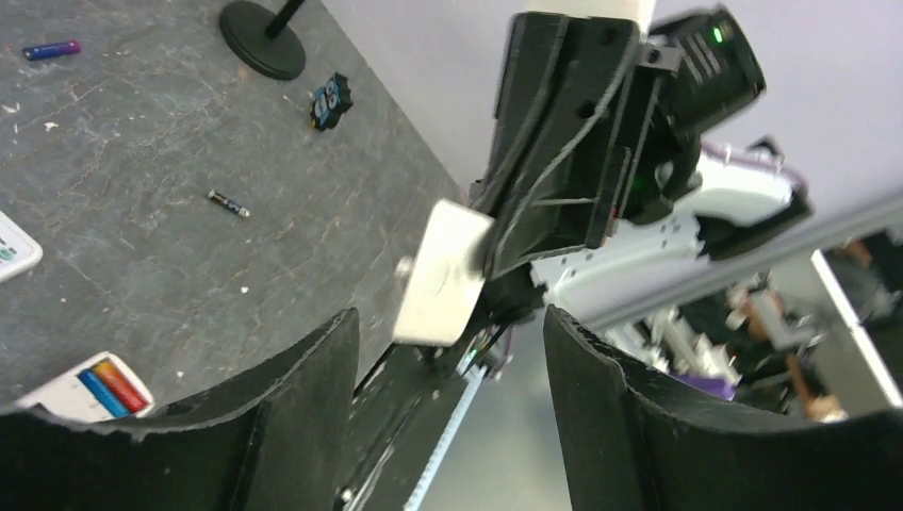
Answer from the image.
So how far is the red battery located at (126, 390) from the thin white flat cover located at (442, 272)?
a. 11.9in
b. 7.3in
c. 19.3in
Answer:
a. 11.9in
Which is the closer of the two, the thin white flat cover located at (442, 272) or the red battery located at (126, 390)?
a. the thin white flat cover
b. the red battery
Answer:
a. the thin white flat cover
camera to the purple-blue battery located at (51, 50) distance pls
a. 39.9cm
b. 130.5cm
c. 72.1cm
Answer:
a. 39.9cm
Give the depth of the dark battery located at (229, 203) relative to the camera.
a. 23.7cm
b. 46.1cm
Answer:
b. 46.1cm
